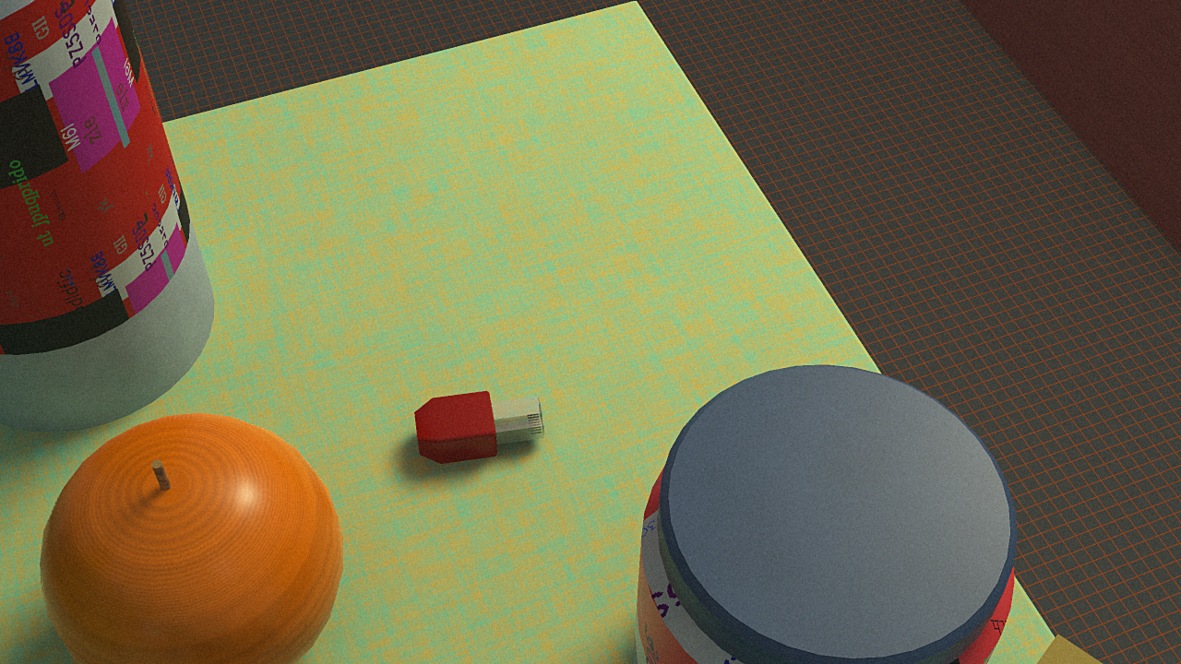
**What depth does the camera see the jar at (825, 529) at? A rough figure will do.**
0.33 meters

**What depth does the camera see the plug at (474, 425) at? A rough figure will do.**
0.45 meters

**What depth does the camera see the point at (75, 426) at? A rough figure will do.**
0.46 meters

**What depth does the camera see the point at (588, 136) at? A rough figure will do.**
0.54 meters

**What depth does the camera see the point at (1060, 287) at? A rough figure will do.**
1.69 meters

